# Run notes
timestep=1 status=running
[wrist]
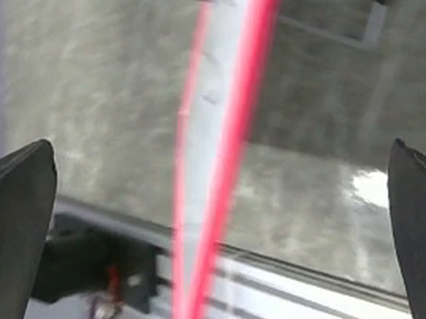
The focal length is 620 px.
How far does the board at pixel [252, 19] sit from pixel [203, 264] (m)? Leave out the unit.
0.097
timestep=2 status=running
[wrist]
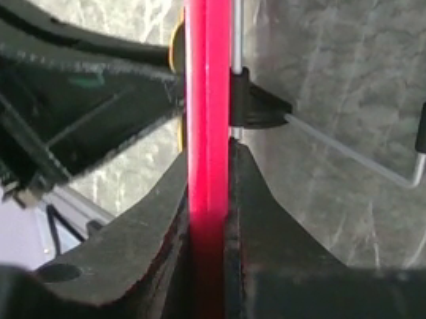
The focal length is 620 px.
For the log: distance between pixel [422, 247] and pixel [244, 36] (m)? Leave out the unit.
0.173
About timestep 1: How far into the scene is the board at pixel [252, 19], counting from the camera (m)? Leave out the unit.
0.215
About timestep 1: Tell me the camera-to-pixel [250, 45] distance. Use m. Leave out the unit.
0.217
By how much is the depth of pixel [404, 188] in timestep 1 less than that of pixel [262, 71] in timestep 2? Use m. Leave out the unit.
0.277
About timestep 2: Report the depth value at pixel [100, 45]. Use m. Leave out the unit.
0.288
